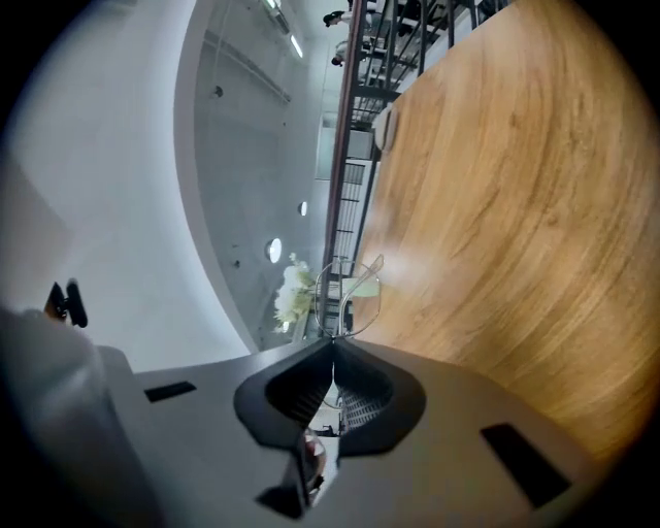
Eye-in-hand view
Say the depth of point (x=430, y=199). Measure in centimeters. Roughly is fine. 24
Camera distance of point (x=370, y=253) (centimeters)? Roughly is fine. 64
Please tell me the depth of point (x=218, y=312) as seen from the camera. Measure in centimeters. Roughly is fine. 171
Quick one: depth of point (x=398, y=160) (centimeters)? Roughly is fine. 41
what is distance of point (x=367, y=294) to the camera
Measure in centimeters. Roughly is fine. 47
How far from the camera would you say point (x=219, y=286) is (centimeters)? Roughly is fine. 152
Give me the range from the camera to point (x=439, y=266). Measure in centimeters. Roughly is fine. 20
